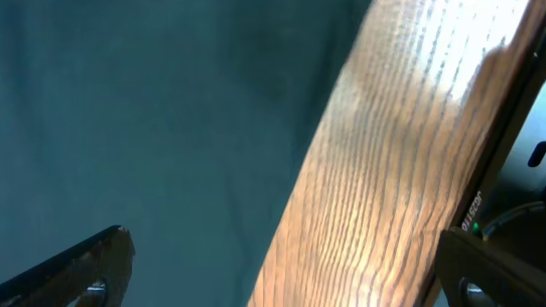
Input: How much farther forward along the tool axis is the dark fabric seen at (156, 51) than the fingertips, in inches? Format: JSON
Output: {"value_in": 4.8}
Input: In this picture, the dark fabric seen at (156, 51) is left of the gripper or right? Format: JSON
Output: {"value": "left"}
